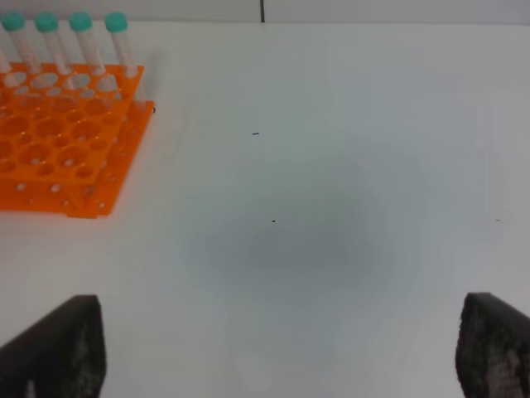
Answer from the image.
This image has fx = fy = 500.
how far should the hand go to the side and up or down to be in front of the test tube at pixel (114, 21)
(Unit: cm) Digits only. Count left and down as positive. (13.3, -4.4)
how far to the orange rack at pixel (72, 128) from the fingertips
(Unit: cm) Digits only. 41.4
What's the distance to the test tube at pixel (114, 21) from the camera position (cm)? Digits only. 47.8
